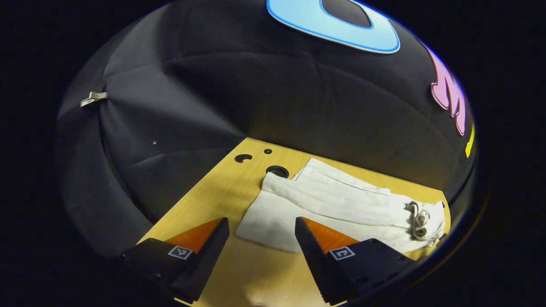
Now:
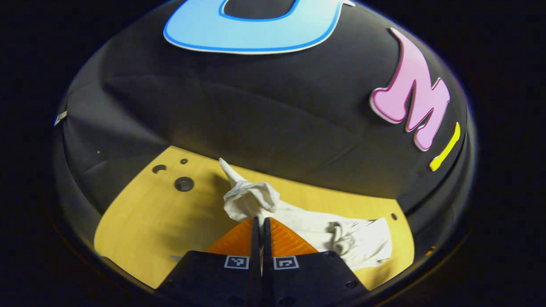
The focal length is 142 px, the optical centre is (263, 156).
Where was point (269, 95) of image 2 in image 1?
[371, 85]
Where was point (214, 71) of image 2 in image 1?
[328, 61]
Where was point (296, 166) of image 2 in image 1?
[381, 151]
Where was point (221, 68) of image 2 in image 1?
[335, 59]
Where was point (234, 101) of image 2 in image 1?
[344, 87]
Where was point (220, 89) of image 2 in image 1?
[333, 76]
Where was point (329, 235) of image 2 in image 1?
[409, 213]
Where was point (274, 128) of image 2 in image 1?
[372, 114]
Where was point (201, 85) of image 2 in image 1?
[315, 70]
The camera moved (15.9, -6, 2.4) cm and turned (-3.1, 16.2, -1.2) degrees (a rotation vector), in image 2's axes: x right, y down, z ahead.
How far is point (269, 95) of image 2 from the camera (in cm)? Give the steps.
Same point in image 1: (371, 85)
Lens distortion: too large to triangulate
Depth by eye ≈ 22.1 cm
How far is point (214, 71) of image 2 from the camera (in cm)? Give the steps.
Same point in image 1: (328, 61)
Lens distortion: too large to triangulate
Depth by eye ≈ 19.1 cm
